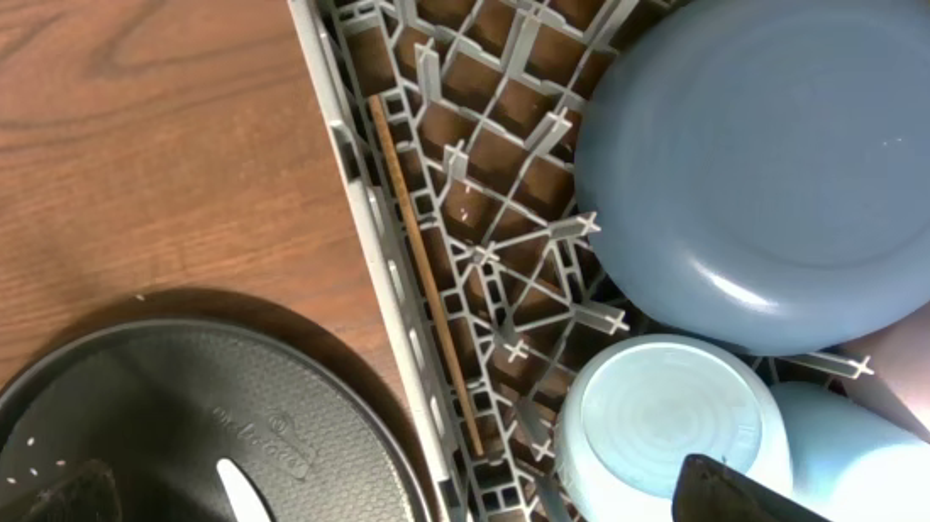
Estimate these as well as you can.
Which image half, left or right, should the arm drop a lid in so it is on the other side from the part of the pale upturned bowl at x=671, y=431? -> left
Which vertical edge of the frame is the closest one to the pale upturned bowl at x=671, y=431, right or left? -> right
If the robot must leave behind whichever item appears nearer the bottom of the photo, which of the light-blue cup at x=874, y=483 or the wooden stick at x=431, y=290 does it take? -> the wooden stick
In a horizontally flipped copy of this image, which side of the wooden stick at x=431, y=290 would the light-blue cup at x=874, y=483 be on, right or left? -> left
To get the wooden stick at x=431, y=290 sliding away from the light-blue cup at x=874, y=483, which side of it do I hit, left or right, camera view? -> right
